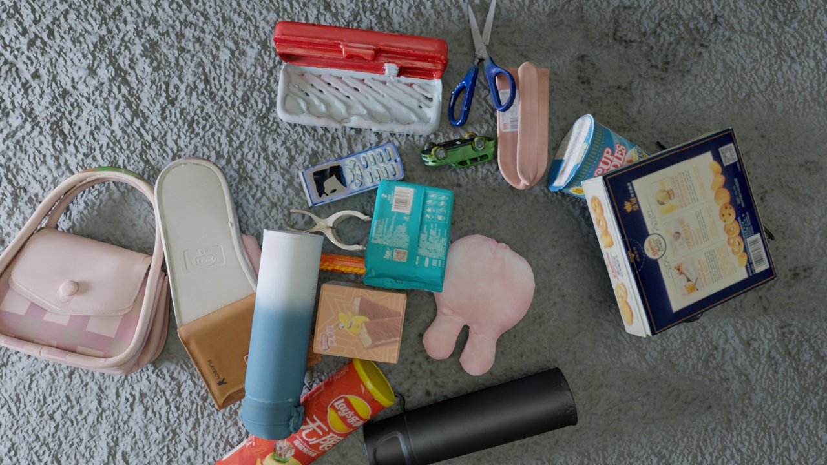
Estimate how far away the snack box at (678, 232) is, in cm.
65.2
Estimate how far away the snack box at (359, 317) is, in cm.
68.6
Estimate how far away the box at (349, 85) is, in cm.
69.5
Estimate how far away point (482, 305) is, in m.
0.680
